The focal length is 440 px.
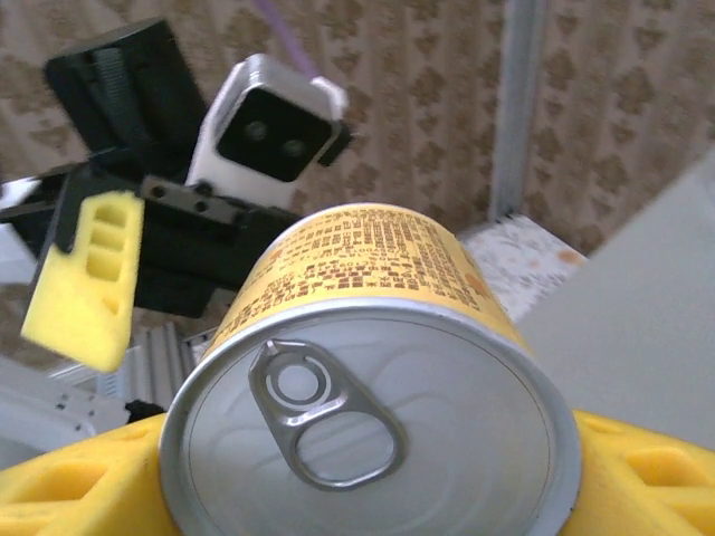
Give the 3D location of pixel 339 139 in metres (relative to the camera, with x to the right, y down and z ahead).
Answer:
(-0.010, -0.057, 0.193)

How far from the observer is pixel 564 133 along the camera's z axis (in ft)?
2.522

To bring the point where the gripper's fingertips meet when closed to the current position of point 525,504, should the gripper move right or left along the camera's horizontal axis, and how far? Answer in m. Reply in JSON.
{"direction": "right", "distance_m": 0.027}

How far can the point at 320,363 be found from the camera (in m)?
0.070

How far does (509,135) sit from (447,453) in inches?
34.96

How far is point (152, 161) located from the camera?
248mm

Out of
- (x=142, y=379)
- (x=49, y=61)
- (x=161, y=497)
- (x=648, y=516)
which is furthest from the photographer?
(x=142, y=379)

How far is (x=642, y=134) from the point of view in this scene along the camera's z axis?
0.634 metres

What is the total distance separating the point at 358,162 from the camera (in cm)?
77.6

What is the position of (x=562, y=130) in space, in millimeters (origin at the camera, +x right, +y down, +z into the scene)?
(359, -245, 771)

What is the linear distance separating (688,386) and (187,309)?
251 millimetres

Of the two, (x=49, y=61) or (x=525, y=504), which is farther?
(x=49, y=61)

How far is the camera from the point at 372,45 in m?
0.669

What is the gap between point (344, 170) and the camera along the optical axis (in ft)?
2.539

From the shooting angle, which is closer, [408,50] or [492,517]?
[492,517]

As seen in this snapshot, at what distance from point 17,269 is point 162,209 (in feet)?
0.480

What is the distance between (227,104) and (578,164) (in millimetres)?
740

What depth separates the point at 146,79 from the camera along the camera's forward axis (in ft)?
0.735

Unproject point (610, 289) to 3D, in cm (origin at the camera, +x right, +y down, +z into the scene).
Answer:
(15.2, 1.3, 26.3)

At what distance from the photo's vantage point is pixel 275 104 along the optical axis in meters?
0.172

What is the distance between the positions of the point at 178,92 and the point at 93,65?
0.040m

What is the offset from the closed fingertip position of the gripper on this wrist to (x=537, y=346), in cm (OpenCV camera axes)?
(9.6, 0.8, 14.5)

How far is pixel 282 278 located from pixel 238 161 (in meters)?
0.126

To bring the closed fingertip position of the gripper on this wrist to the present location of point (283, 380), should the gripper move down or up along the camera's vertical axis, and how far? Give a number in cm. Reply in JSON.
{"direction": "up", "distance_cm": 1.7}

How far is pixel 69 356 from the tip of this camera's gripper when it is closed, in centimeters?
10.0

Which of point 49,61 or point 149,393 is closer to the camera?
point 49,61

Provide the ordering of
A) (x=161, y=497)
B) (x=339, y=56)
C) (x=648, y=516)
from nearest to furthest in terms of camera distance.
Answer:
(x=648, y=516) → (x=161, y=497) → (x=339, y=56)
